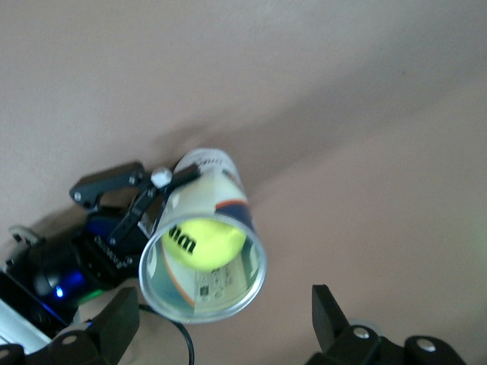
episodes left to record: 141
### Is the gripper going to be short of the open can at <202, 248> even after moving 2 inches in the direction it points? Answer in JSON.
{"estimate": true}

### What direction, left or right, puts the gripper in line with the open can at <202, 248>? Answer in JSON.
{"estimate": "left"}

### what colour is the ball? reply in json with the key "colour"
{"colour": "yellow-green"}

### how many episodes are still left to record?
141 episodes

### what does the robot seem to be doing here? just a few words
handling a container with a ball inside

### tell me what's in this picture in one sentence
a black robot arm is at an open clear container with a bright ball in it, against a plain pale surface, with two dark gripper fingers at the bottom edge.

